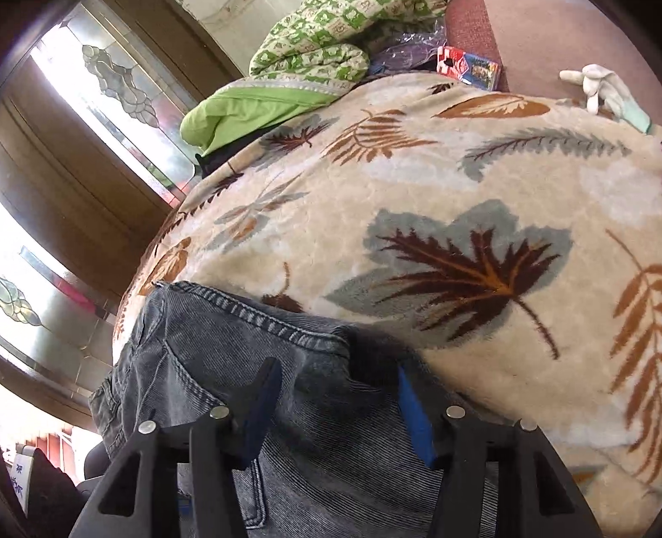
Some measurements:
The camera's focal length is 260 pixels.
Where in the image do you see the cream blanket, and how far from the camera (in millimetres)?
(477, 215), 162 mm
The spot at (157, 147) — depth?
Measured from the camera, the spot at (157, 147) is 722 mm away.
